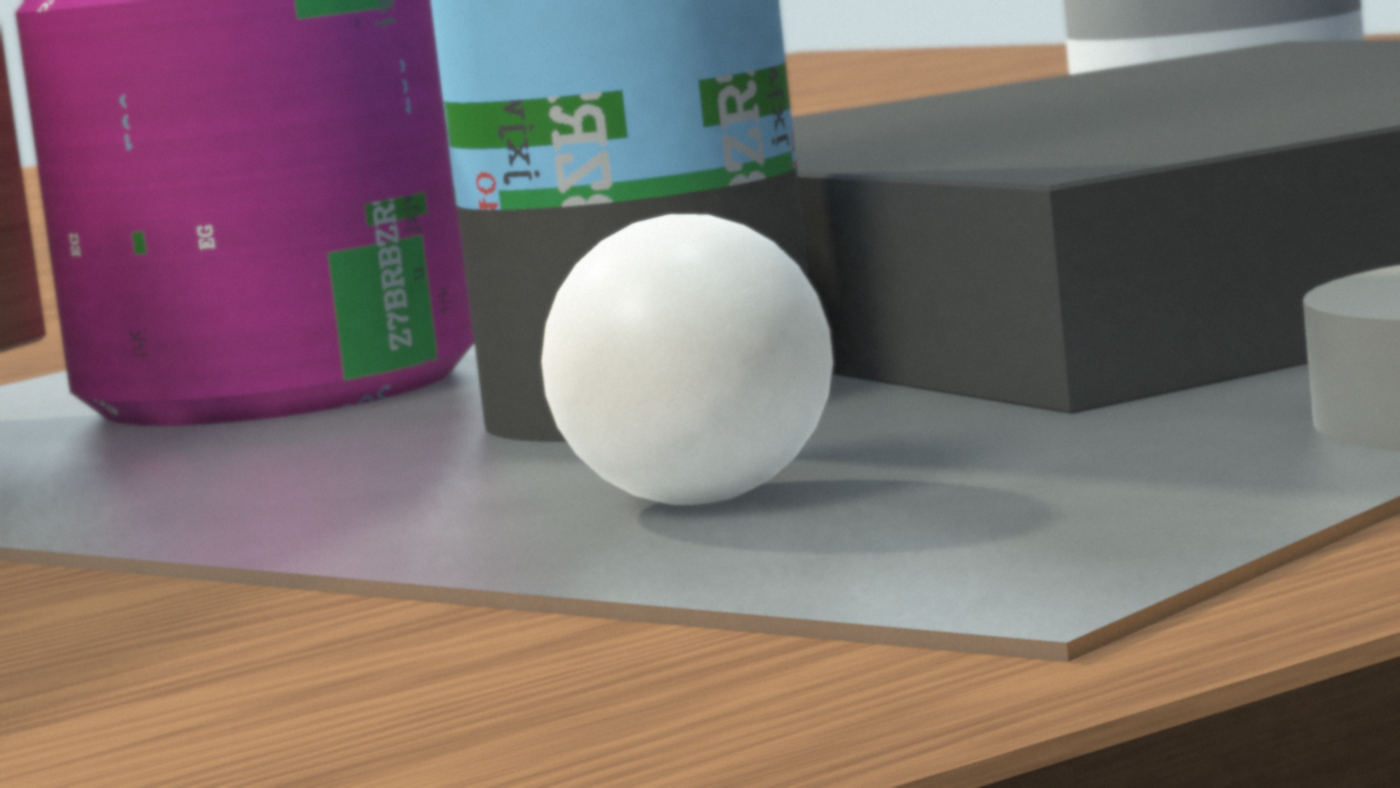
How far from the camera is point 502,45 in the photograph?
52.7cm

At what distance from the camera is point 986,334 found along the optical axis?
0.525m

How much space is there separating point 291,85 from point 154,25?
0.027 metres

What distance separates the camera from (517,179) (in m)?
0.530

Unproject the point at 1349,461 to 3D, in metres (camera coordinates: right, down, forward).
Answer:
(0.092, 0.010, 0.448)

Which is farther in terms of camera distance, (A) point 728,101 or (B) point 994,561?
(A) point 728,101

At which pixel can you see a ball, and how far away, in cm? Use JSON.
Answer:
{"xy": [687, 359], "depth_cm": 44.6}

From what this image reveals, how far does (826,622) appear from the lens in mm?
388

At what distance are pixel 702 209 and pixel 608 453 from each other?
8.4 centimetres

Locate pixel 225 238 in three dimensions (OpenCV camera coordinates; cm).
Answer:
(-8.8, -2.9, 58.7)

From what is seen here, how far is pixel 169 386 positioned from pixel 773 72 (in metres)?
0.135

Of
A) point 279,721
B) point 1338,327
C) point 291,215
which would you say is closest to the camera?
point 279,721

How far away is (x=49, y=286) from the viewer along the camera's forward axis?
35.66 inches

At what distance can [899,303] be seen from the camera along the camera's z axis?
1.799 ft

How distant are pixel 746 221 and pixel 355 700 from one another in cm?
17.1

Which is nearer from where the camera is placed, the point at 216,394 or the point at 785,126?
the point at 785,126

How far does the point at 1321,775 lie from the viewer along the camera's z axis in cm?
35.3

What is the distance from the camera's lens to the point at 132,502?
1.722ft
